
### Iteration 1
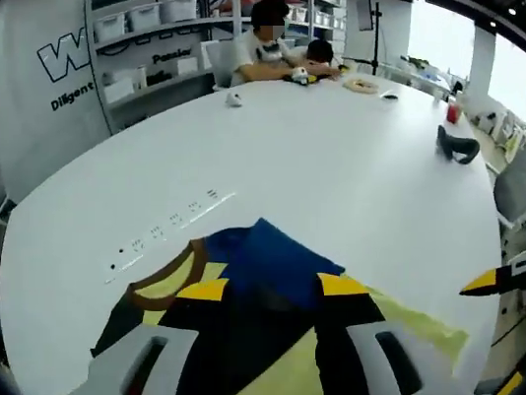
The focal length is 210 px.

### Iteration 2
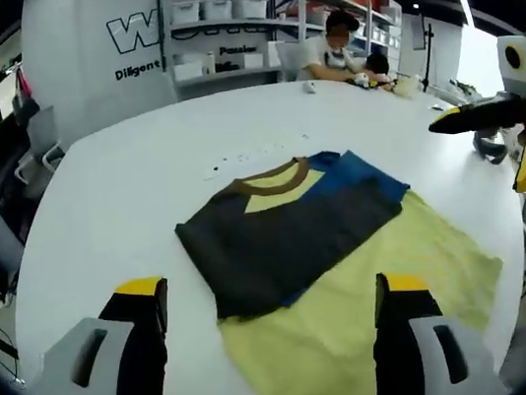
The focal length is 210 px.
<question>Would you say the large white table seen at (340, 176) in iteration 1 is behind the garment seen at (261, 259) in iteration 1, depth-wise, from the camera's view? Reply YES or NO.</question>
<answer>YES.</answer>
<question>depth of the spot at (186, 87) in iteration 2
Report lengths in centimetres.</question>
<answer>192.5 cm.</answer>
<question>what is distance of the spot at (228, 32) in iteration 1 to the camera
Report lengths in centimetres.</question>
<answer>222.0 cm.</answer>
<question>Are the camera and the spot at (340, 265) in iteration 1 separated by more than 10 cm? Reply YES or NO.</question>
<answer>YES.</answer>
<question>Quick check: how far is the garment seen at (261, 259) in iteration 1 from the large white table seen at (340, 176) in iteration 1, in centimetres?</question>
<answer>24.1 cm.</answer>
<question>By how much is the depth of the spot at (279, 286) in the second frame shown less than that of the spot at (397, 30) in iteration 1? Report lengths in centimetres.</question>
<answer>254.3 cm.</answer>
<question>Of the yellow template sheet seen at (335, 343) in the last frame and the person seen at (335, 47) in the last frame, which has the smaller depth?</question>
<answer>The yellow template sheet.</answer>
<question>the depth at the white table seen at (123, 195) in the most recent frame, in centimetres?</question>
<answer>32.8 cm.</answer>
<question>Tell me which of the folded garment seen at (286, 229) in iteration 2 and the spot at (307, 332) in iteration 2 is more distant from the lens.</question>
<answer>The folded garment seen at (286, 229) in iteration 2.</answer>
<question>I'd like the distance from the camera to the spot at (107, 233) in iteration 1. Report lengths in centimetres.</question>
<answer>31.4 cm.</answer>
